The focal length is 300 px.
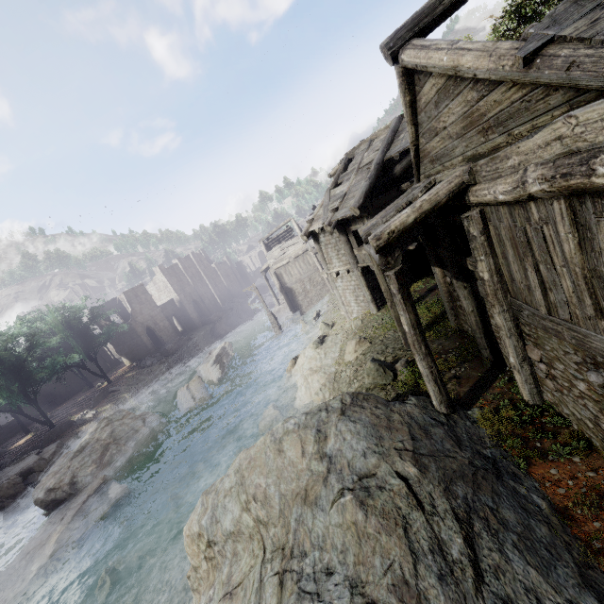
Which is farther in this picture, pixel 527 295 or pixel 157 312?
pixel 157 312

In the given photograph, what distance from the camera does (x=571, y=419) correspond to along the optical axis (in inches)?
242

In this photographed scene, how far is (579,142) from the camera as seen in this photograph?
3225 millimetres

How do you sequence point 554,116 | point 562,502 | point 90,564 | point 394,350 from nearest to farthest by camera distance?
point 554,116, point 562,502, point 394,350, point 90,564

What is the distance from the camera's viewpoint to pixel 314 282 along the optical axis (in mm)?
34062

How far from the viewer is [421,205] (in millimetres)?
6410

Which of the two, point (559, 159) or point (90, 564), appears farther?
point (90, 564)

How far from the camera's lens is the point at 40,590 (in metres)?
13.5

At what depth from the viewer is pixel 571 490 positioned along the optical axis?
5230mm

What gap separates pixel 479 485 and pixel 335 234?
13684mm

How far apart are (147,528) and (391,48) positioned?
19.4 m

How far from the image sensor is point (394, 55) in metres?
5.72

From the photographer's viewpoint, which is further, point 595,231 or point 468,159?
point 468,159

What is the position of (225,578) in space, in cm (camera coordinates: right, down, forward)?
(-153, 551, 601)

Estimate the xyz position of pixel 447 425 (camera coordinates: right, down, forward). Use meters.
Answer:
(3.48, 2.94, 7.20)

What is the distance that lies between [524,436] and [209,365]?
26994 millimetres

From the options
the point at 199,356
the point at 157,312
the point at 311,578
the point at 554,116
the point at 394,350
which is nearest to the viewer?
the point at 554,116

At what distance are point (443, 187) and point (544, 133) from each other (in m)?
2.66

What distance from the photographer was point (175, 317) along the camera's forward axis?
5500 centimetres

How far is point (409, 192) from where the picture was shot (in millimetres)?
10500

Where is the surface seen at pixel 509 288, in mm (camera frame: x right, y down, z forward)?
(4413, -292, 6434)

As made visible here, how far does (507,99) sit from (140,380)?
42.5m

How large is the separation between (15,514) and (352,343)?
25.5m
